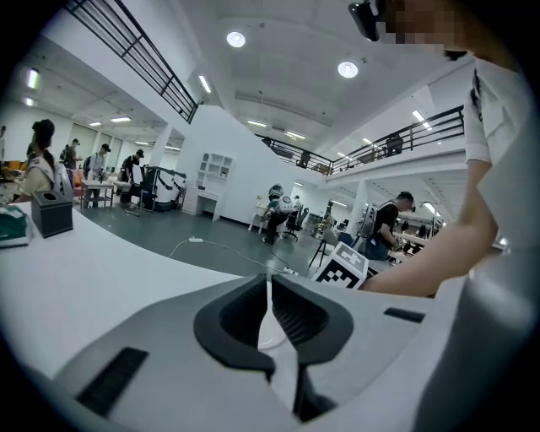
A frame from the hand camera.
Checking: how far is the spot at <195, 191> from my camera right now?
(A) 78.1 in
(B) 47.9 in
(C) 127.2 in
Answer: (C)
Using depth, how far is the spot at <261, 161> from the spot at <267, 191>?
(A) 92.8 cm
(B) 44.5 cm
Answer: (A)
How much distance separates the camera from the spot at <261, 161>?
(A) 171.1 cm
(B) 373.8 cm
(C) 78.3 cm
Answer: (B)
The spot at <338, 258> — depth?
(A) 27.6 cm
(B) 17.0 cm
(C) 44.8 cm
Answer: (B)
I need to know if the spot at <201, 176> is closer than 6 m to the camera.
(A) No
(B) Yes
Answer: (B)
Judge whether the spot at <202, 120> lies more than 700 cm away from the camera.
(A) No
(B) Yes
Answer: (A)
